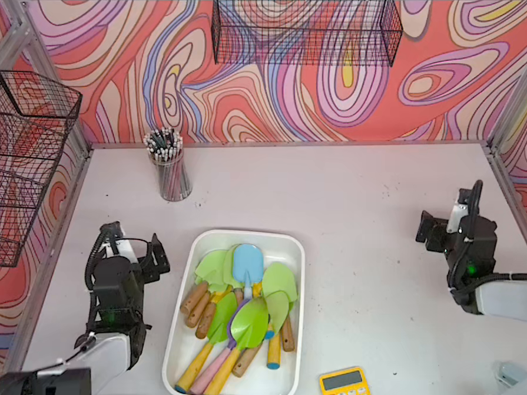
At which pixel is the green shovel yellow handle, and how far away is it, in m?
(248, 327), 0.850 m
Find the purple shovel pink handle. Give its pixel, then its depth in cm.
(201, 385), 80.0 cm
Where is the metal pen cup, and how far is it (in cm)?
(164, 145), 97.3 cm
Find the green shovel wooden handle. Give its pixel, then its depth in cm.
(215, 272), 94.6 cm
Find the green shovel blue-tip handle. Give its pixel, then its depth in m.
(278, 308), 0.900 m
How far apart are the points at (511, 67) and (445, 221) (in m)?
0.503
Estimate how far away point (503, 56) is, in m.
1.057
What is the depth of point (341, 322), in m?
0.906
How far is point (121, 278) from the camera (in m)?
0.679
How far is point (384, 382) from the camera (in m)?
0.825
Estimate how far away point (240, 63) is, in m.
1.074
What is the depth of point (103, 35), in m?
1.010
